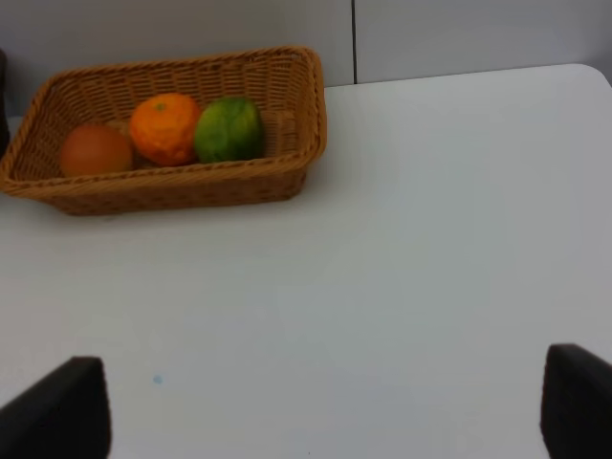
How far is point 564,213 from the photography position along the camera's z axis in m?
0.497

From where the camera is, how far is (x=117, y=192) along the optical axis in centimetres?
50.9

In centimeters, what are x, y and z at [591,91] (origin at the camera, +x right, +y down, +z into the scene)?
(30.1, -14.9, 61.0)

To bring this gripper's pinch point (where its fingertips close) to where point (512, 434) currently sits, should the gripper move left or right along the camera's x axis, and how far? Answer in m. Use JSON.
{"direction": "right", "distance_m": 0.128}

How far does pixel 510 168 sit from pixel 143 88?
38.6 cm

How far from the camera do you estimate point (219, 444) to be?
1.280ft

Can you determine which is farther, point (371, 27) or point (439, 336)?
point (371, 27)

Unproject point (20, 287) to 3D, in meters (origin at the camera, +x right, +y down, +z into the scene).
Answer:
(-0.249, 0.047, 0.510)

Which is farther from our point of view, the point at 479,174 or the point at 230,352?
the point at 479,174

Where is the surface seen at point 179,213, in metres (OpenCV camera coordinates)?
(-0.120, -0.019, 0.552)

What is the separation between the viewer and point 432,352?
419mm

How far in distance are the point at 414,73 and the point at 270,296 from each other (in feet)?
1.107

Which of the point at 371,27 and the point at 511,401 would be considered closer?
the point at 511,401

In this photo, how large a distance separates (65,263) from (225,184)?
0.534ft

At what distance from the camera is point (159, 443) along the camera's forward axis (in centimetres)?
39.6

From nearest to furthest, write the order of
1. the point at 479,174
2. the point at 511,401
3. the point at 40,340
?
the point at 511,401 → the point at 40,340 → the point at 479,174

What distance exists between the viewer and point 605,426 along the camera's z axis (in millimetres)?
96

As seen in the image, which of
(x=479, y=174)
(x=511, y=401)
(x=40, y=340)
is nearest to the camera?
(x=511, y=401)

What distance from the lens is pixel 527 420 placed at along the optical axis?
0.378 m

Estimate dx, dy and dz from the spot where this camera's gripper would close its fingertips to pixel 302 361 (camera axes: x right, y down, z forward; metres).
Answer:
(-0.006, 0.064, 0.306)

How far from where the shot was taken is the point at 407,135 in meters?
0.596

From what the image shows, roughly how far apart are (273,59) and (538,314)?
36.5 cm

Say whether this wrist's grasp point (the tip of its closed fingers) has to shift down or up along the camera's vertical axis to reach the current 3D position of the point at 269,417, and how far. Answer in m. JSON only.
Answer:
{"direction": "down", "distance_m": 0.096}

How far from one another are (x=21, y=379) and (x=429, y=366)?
307 mm

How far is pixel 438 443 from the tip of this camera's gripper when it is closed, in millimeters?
287

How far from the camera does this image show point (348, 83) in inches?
26.26

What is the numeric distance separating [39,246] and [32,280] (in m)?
0.042
